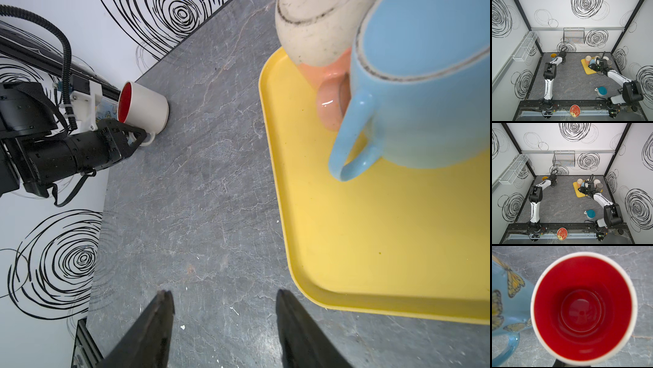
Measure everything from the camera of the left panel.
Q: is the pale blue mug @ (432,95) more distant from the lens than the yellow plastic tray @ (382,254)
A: no
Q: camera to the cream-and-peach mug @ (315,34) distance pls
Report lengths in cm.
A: about 14.5 centimeters
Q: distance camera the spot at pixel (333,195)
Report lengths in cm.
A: about 20.8 centimeters
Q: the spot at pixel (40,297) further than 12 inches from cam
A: yes
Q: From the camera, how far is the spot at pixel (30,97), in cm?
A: about 23.2 centimeters
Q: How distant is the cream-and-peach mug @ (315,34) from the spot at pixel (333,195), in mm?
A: about 129 millimeters
